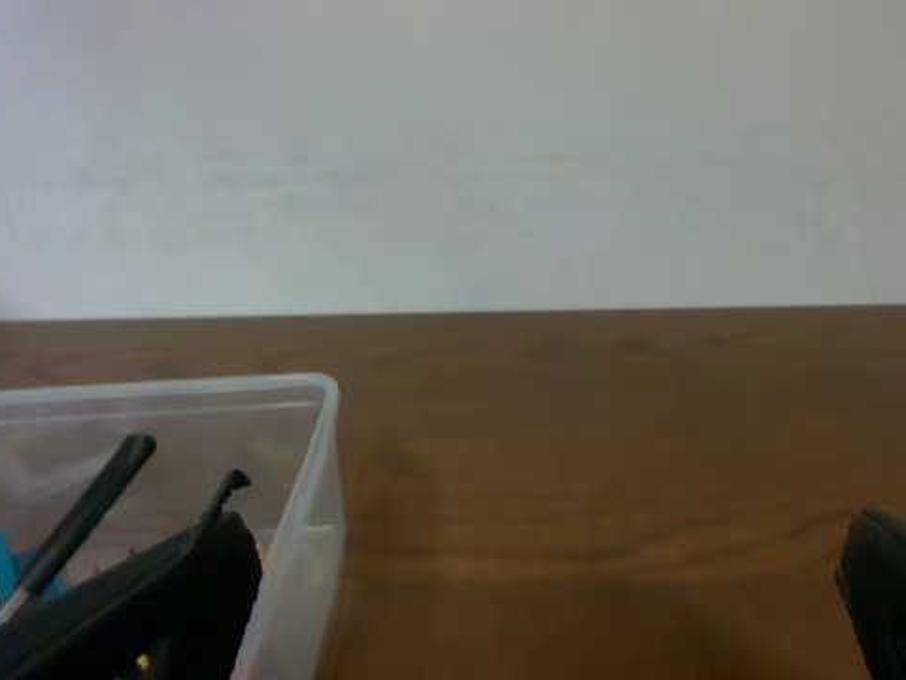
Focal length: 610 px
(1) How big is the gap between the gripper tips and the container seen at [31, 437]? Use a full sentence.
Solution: Measured at the fingertips, my distance to the container seen at [31, 437] is 34.9 centimetres.
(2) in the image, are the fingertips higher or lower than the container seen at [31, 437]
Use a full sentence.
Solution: The fingertips are lower in the image.
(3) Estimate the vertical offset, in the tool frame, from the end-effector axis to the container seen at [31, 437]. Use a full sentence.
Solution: For the arm to point straight at the container seen at [31, 437], its up/down shift in the tool frame is 10.8 centimetres down.
